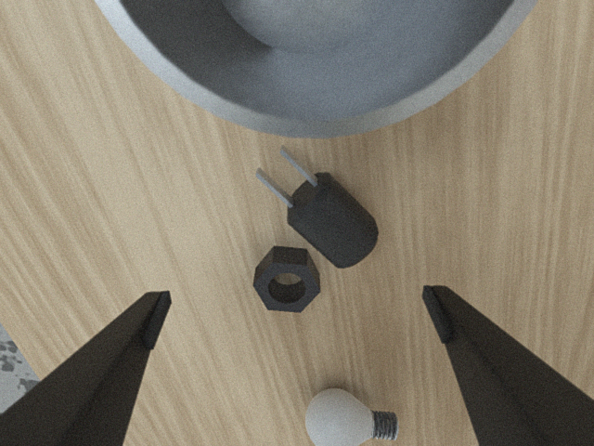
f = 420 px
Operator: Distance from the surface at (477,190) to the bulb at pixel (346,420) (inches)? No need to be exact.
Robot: 5 inches.
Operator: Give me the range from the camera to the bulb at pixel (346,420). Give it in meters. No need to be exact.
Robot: 0.21 meters.
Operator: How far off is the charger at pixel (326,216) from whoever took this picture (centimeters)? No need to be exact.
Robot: 15 centimeters.
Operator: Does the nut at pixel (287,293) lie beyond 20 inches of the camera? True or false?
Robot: False.
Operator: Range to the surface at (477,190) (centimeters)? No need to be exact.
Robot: 17 centimeters.
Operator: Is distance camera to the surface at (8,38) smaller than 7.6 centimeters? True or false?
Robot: False.
